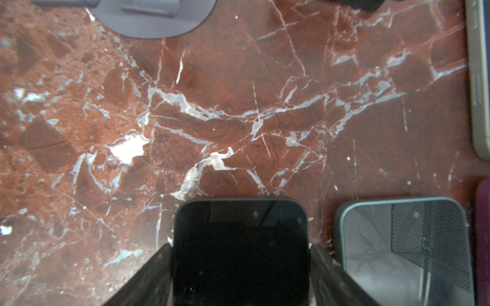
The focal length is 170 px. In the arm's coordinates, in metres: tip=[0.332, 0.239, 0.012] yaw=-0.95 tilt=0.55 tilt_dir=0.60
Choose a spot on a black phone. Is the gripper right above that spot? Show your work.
Black phone: at (240, 225)
Where the gripper would land: (236, 248)
Error right in the picture ≈ 0.002 m
Error up in the picture ≈ 0.015 m
Picture right, in the arm's axes = (cos(yaw), sin(yaw)) = (cos(-0.95), sin(-0.95)) = (0.582, -0.813)
Picture up, in the arm's axes = (-sin(yaw), cos(yaw)) = (0.813, 0.582)
Move = error right · picture right + error up · picture up = 0.002 · (0.582, -0.813) + 0.015 · (0.813, 0.582) = (0.013, 0.007) m
Goal = tip + move = (0.332, 0.239) + (0.013, 0.007) = (0.345, 0.246) m
Length of the move = √(0.013² + 0.007²) = 0.015 m
Lined up (within 0.02 m)? 0.015 < 0.02, so yes
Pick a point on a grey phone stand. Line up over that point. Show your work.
Grey phone stand: at (154, 16)
Where the gripper would land: (236, 248)
Error right in the picture ≈ -0.050 m
Error up in the picture ≈ 0.131 m
Picture right, in the arm's axes = (cos(yaw), sin(yaw)) = (cos(-0.95), sin(-0.95)) = (0.582, -0.813)
Picture up, in the arm's axes = (-sin(yaw), cos(yaw)) = (0.813, 0.582)
Move = error right · picture right + error up · picture up = -0.050 · (0.582, -0.813) + 0.131 · (0.813, 0.582) = (0.077, 0.117) m
Goal = tip + move = (0.332, 0.239) + (0.077, 0.117) = (0.409, 0.356) m
Length of the move = √(0.077² + 0.117²) = 0.140 m
Already lined up (within 0.02 m)? 0.140 ≥ 0.02, so no
